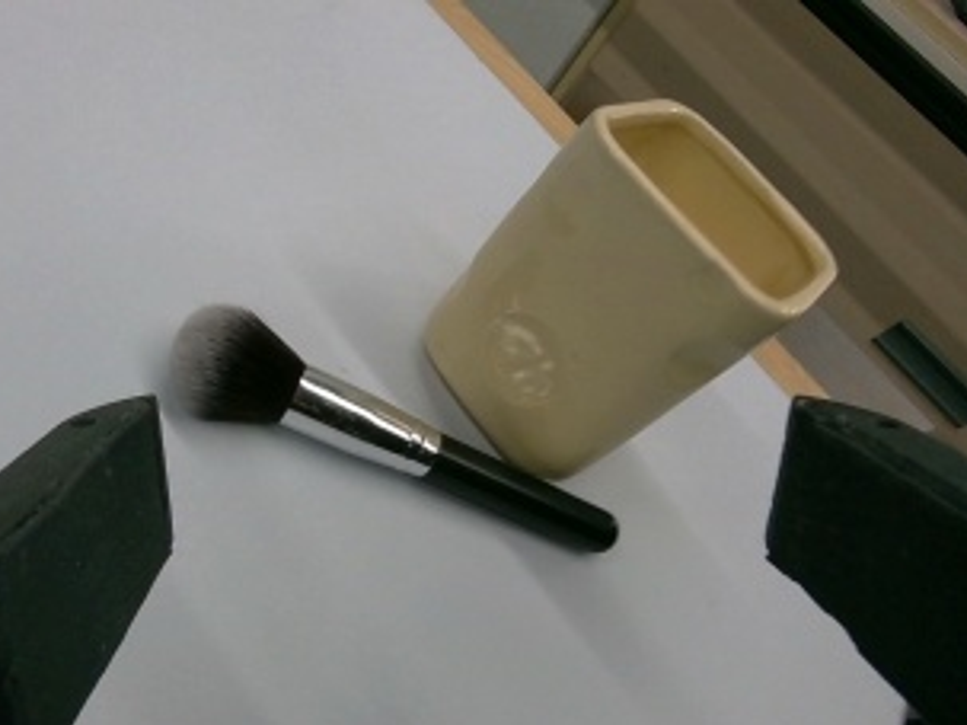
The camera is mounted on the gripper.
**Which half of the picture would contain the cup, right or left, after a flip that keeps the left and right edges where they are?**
right

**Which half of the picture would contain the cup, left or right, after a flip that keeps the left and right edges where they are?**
right

